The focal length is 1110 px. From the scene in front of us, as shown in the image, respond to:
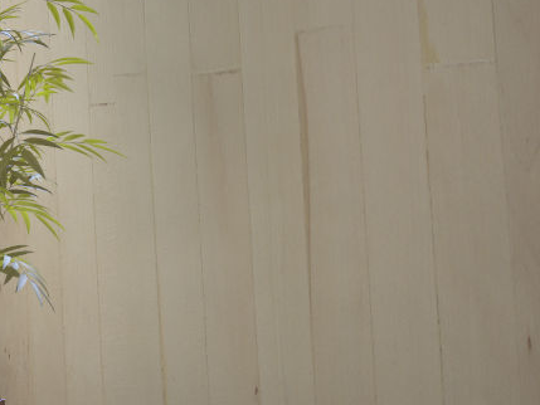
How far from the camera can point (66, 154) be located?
11.1ft

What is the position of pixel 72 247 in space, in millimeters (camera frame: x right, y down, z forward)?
(-603, 137, 3397)

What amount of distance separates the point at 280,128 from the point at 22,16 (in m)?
1.15

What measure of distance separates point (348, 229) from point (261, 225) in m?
0.28

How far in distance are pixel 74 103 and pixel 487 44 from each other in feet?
4.64

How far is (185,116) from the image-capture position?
3025 mm

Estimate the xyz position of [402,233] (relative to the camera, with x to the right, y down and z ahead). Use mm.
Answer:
(297, 67, 2587)

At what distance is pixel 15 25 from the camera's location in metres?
3.52

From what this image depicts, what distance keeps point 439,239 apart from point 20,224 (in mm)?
1574

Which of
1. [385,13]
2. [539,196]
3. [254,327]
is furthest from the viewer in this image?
[254,327]

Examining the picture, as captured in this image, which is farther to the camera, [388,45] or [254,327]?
[254,327]

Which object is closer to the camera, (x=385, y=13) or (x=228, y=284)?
(x=385, y=13)

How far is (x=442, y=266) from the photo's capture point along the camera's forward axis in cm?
253

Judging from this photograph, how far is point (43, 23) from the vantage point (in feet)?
11.2

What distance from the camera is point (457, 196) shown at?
2.48 m

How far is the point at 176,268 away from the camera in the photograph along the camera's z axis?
122 inches

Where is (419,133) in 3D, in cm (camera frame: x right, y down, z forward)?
(33, -16, 253)

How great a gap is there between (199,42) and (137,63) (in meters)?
0.26

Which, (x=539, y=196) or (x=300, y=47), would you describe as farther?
(x=300, y=47)

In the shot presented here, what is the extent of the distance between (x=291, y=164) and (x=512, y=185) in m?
0.60

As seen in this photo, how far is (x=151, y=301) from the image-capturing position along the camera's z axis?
317 cm

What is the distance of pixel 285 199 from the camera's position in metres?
2.81

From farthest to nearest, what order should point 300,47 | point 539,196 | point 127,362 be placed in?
point 127,362 → point 300,47 → point 539,196
